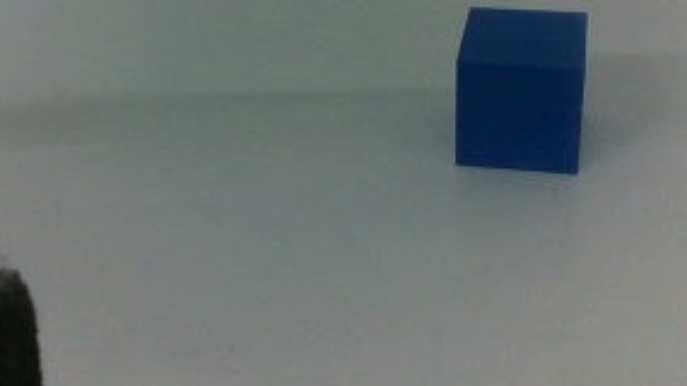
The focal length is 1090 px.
Quick check: the blue cube located at (521, 47) wider than 4 inches? True or false?
false
What depth would a depth sensor at the camera report for the blue cube located at (521, 47) in inches?
17.3 inches
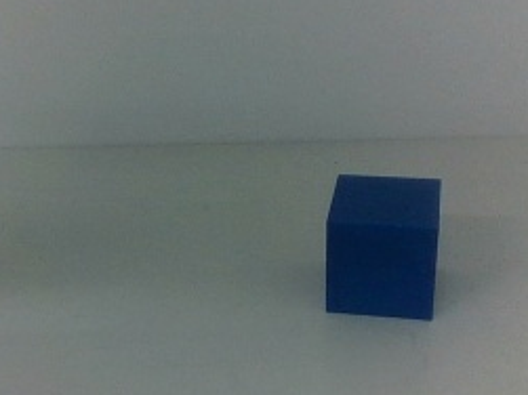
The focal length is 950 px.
What depth would a depth sensor at the camera report for the blue cube located at (383, 209) in inches?
17.4 inches
